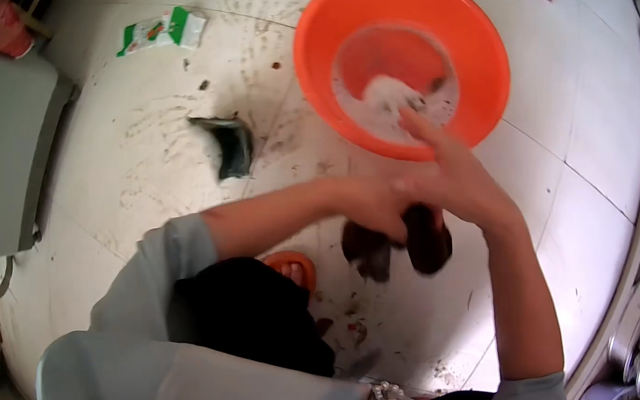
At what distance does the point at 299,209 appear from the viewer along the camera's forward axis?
27.3 cm

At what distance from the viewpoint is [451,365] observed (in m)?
0.498

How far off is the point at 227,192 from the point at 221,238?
30.1cm

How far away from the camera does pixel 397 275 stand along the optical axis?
1.645 feet

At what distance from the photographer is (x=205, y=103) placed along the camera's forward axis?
51.4 centimetres

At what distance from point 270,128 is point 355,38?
0.243 meters

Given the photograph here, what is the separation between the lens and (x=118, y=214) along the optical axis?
0.540m

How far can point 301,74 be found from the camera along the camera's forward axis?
1.248ft

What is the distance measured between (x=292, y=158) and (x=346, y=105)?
0.132 meters

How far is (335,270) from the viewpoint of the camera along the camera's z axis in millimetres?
508

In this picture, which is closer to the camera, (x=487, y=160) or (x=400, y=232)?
(x=400, y=232)

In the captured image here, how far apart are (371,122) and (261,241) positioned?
12.49 inches

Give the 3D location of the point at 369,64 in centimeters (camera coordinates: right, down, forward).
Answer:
(9.3, -26.2, 50.7)

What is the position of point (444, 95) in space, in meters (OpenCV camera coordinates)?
(0.228, -0.195, 0.472)

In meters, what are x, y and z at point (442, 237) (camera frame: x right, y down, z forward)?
(0.142, 0.043, 0.312)

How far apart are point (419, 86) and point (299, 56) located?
250mm

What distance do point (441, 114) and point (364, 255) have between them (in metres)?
0.296

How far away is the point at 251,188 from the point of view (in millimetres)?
519

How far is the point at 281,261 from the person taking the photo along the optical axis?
500mm

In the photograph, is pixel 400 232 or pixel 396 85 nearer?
pixel 400 232
